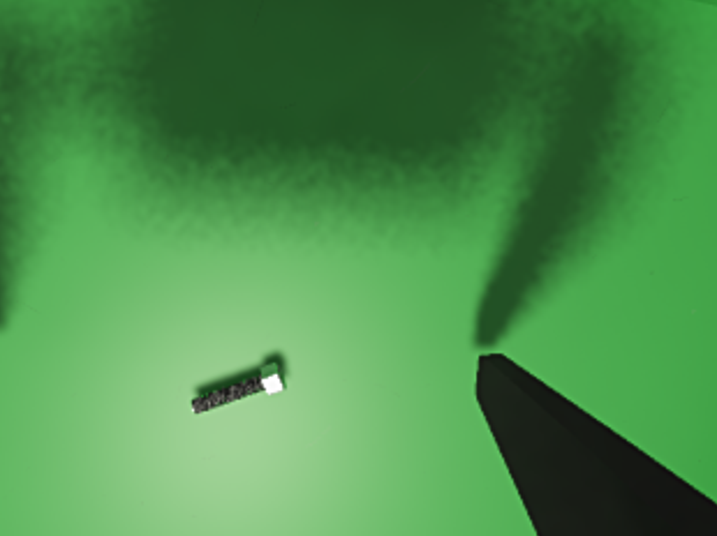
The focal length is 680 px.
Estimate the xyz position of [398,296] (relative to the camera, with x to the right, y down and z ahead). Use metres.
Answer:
(0.009, 0.007, 0.157)

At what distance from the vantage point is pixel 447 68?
14.5 cm

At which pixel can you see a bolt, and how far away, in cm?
(244,389), 15.5 cm

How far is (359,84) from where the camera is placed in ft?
0.47

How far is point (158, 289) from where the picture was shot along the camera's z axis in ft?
0.50

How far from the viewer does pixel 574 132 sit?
151 millimetres

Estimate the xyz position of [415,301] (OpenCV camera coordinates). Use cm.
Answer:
(1.2, 0.8, 15.8)

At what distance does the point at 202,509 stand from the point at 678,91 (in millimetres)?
143

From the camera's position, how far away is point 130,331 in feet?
0.51

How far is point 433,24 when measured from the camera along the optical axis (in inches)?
5.60

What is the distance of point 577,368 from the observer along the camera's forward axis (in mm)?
165

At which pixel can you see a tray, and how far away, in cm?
(336, 216), 15.1 cm

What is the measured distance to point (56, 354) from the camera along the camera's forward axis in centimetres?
15.4
